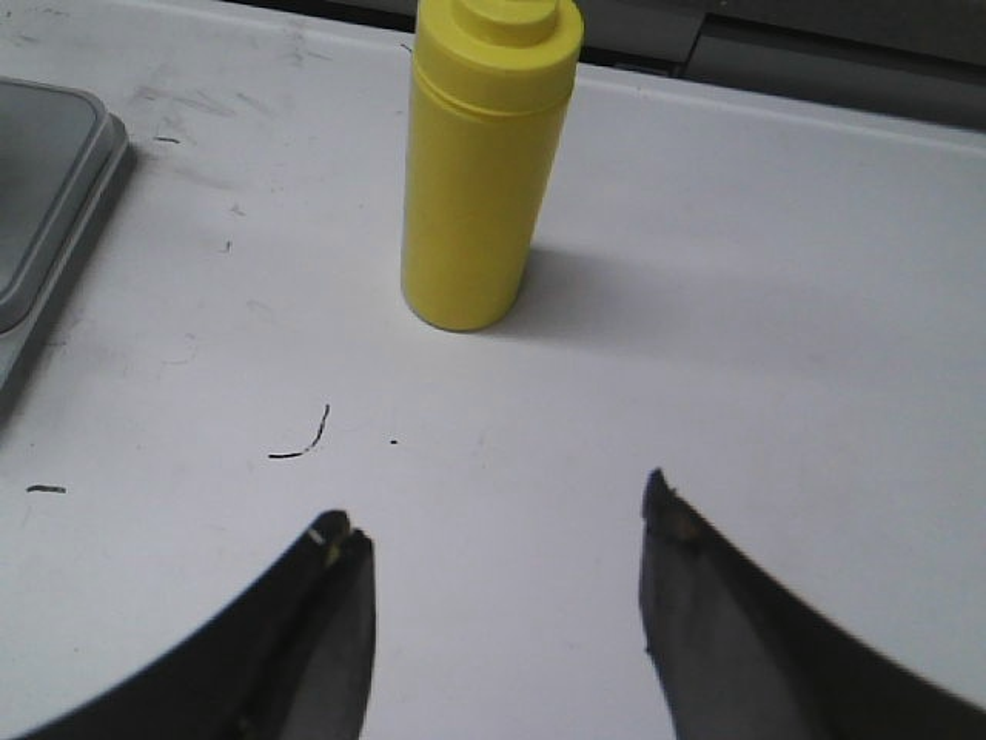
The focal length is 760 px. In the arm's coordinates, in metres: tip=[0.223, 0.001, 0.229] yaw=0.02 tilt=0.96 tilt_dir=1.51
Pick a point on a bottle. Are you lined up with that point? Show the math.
Bottle: pixel (495, 60)
Going straight down, the gripper lands: below the picture
Error right in the picture ≈ 0.005 m
Error up in the picture ≈ 0.188 m
Picture right, in the arm's axes = (cos(yaw), sin(yaw)) = (cos(0.02), sin(0.02)) = (1.000, 0.020)
Picture up, in the arm's axes = (-sin(yaw), cos(yaw)) = (-0.020, 1.000)
Move = error right × picture right + error up × picture up = 0.005 × (1.000, 0.020) + 0.188 × (-0.020, 1.000) = (0.001, 0.188) m
New position = tip + move = (0.223, 0.001) + (0.001, 0.188) = (0.224, 0.189) m
Distance to move = √(0.001² + 0.188²) = 0.188 m
Lined up (within 0.02 m)? 0.188 ≥ 0.02, so no
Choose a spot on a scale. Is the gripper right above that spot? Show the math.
Scale: pixel (63, 147)
Going straight down, the gripper lands: below the picture
Error right in the picture ≈ -0.195 m
Error up in the picture ≈ 0.256 m
Picture right, in the arm's axes = (cos(yaw), sin(yaw)) = (cos(0.02), sin(0.02)) = (1.000, 0.020)
Picture up, in the arm's axes = (-sin(yaw), cos(yaw)) = (-0.020, 1.000)
Move = error right × picture right + error up × picture up = -0.195 × (1.000, 0.020) + 0.256 × (-0.020, 1.000) = (-0.200, 0.252) m
New position = tip + move = (0.223, 0.001) + (-0.200, 0.252) = (0.023, 0.253) m
Distance to move = √((-0.200)² + 0.252²) = 0.322 m
Lined up (within 0.02 m)? 0.322 ≥ 0.02, so no
